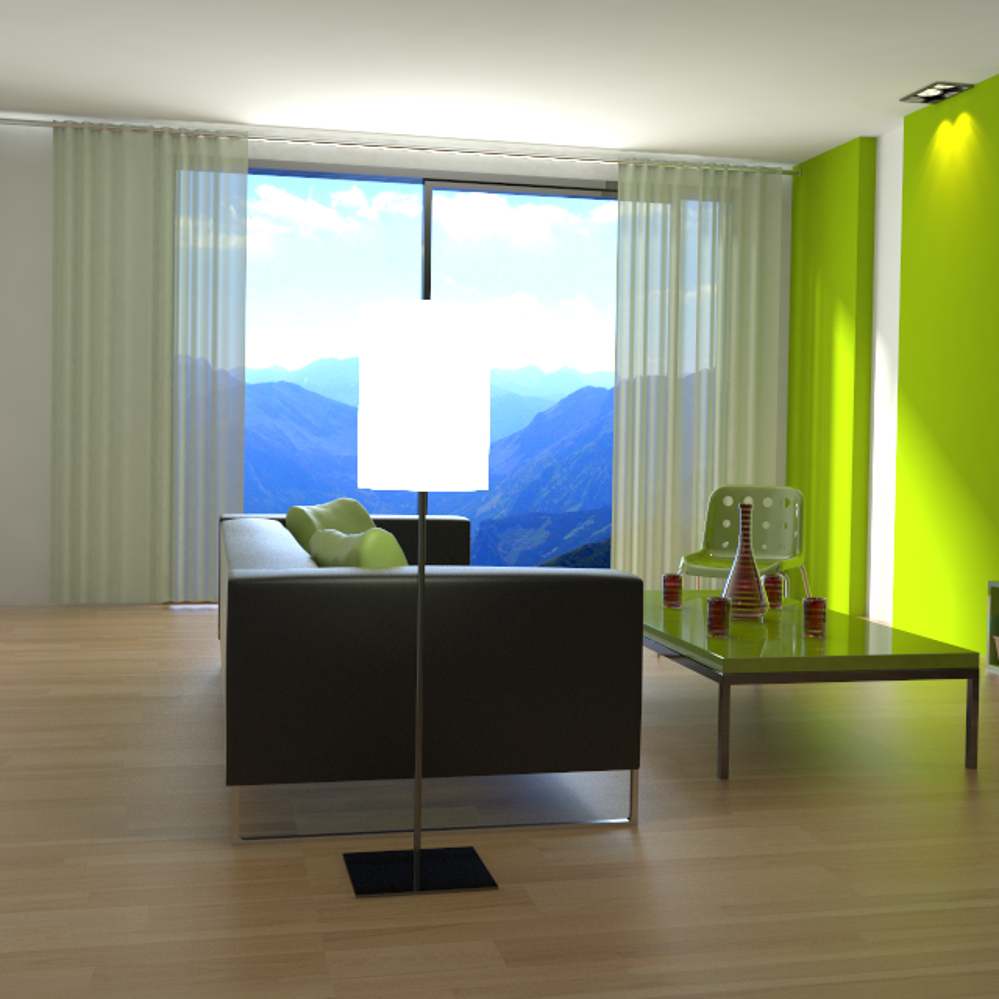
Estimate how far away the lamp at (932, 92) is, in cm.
659.2
